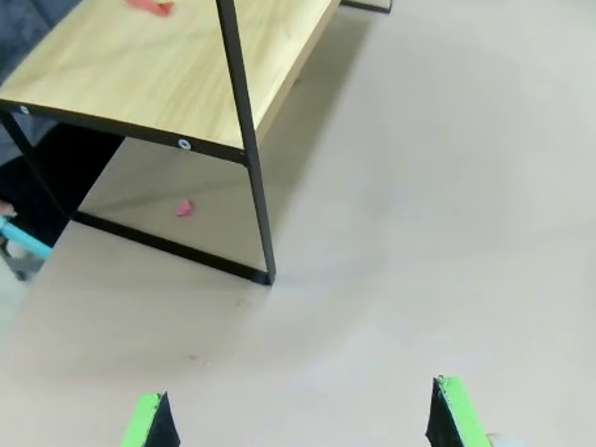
Q1. How far off is the point at (377, 139) from whoever took this picture?
A1. Roughly 448 millimeters

Q2. What's the depth of the point at (132, 405) in this frame?
A2. Roughly 320 millimeters

Q3. Figure out whether the point at (285, 362) or the point at (139, 238) is nearer the camera.
A3. The point at (285, 362)

